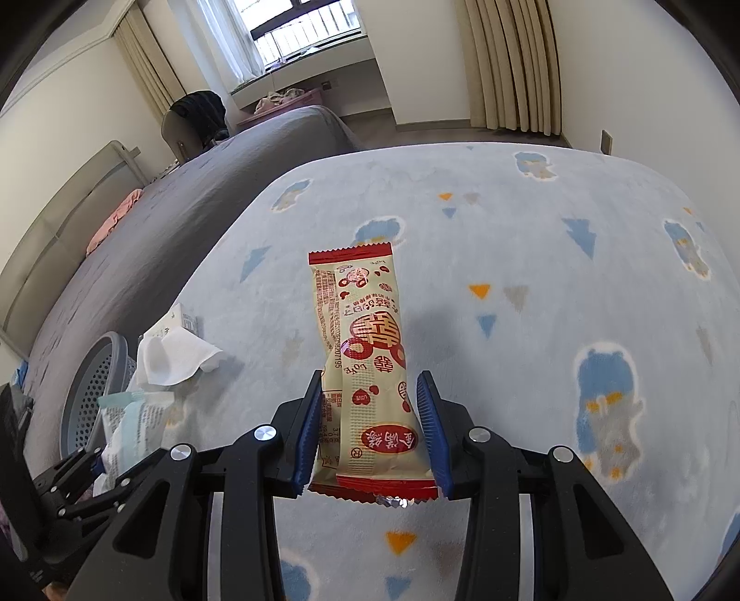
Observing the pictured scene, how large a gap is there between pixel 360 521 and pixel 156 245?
65.2 cm

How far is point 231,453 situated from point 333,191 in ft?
1.15

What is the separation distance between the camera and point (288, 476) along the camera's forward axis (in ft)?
0.21

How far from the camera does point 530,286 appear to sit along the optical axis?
0.18 meters

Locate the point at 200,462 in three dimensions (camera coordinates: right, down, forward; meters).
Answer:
(-0.050, 0.043, 0.064)

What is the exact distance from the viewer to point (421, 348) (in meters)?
0.18

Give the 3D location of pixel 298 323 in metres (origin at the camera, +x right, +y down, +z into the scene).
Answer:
(-0.060, 0.006, 0.228)

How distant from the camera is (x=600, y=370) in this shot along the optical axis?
0.13 metres

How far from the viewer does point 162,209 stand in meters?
0.62

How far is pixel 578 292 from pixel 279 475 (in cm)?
21.3

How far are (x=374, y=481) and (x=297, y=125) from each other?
980mm

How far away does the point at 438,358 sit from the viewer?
175mm

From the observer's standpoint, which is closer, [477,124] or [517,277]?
[517,277]

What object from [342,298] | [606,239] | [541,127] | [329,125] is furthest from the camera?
[541,127]

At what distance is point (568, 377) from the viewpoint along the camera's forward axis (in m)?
0.14

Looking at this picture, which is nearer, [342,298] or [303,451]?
[303,451]

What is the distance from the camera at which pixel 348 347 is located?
0.378 feet

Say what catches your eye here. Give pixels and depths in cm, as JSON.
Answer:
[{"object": "red-and-cream snack wrapper", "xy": [370, 361], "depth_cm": 11.1}]
